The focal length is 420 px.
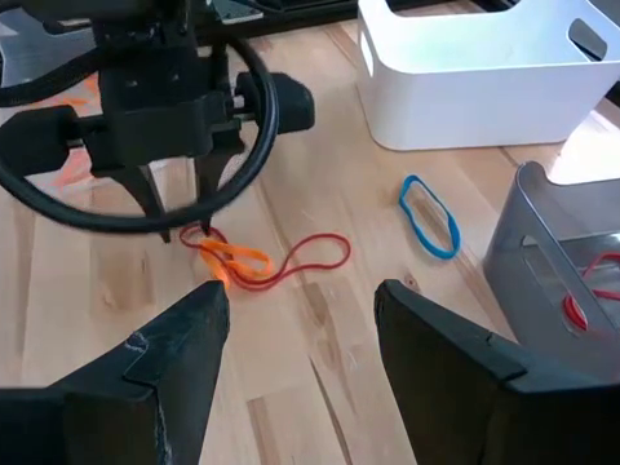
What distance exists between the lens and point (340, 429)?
0.775 feet

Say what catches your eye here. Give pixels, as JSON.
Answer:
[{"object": "blue rubber band", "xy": [428, 213]}]

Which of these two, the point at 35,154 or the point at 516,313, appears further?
the point at 516,313

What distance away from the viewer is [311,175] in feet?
1.18

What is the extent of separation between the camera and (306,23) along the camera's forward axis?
20.41 inches

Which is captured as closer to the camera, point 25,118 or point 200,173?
point 25,118

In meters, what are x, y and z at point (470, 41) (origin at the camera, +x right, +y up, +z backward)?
(0.161, 0.193, -0.439)

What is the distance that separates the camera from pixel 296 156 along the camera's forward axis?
1.226 ft

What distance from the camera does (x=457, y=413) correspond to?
2.88 inches

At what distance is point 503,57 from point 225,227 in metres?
0.34

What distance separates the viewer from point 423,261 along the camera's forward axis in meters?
0.31

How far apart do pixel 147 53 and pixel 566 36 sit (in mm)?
380

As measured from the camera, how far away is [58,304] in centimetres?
27.4

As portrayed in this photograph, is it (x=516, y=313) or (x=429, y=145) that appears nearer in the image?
(x=516, y=313)

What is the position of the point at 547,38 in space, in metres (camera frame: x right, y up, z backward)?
(0.225, 0.185, -0.420)

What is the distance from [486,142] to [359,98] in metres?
0.13

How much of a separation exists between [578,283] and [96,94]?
444mm

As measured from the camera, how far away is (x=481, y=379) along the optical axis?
0.220 feet
